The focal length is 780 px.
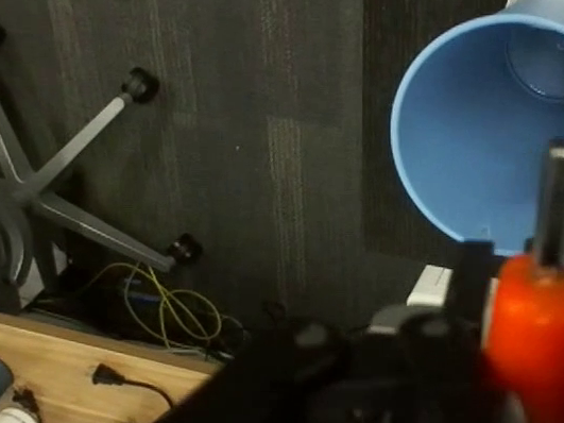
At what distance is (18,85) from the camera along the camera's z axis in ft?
5.186

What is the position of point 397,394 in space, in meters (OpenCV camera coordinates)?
(0.017, 0.027, 0.112)

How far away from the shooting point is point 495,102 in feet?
1.136

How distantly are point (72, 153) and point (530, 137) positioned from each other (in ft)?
3.987

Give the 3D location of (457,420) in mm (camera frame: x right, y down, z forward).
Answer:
(21, 25, 91)

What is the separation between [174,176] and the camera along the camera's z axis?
4.936 feet

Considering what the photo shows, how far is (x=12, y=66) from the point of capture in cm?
156.9

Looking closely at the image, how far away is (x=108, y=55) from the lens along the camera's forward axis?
145.3 centimetres

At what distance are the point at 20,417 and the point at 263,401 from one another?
1009mm

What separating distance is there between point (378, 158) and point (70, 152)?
3.618 feet

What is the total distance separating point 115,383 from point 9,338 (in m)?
0.161

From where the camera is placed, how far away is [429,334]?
123 mm

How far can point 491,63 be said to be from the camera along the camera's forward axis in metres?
0.350

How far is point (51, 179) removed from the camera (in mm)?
1454

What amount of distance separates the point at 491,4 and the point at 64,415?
2.676ft

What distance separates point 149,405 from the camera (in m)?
0.933

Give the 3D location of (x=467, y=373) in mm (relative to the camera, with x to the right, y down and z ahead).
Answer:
(27, 23, 108)
